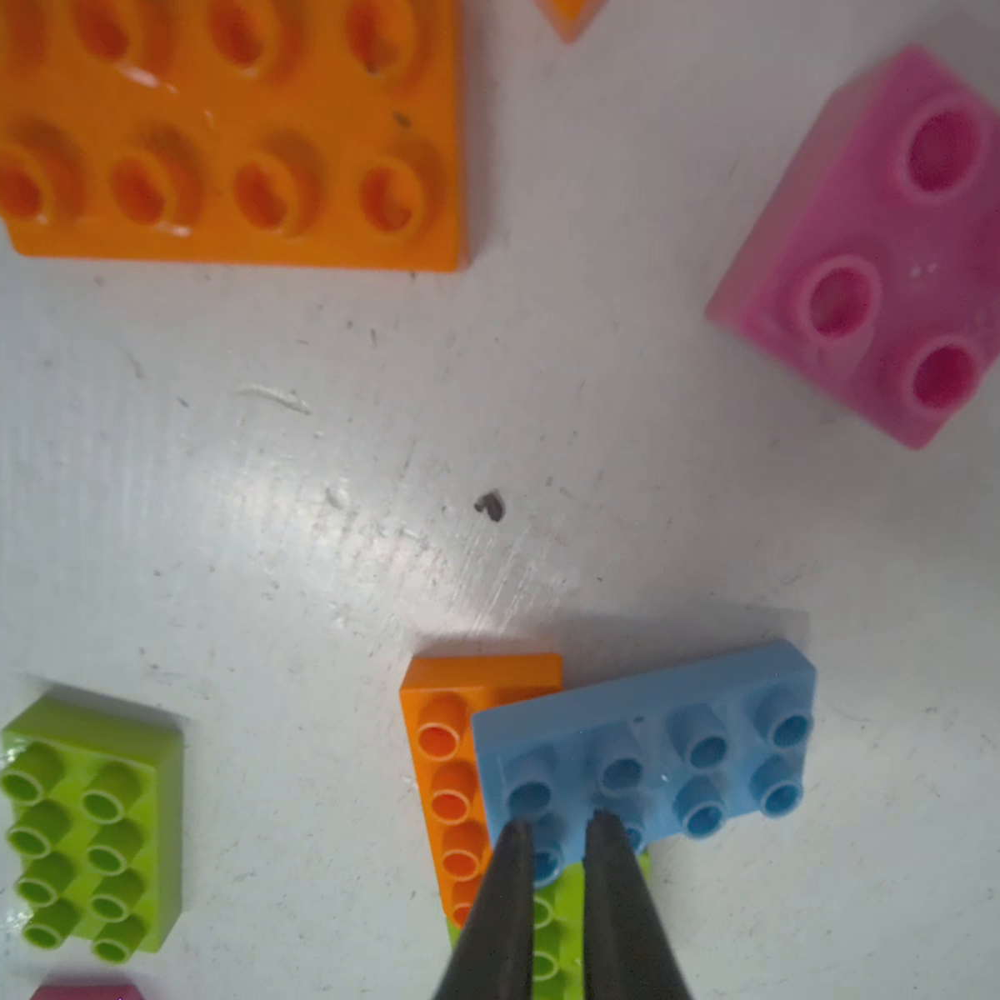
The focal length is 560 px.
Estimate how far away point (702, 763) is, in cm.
10.3
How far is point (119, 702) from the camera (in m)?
0.125
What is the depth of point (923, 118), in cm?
6.4
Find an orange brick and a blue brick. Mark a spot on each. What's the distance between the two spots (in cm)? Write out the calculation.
Orange brick: at (189, 130), depth ≈ 7.3 cm
Blue brick: at (678, 747), depth ≈ 10.3 cm
Difference across the image ≈ 11.4 cm
Depth difference = 10.3 - 7.3 = 3.0 cm
Distance = √(difference across the image² + depth difference²) = √(11.4² + 3.0²) = 11.8 cm
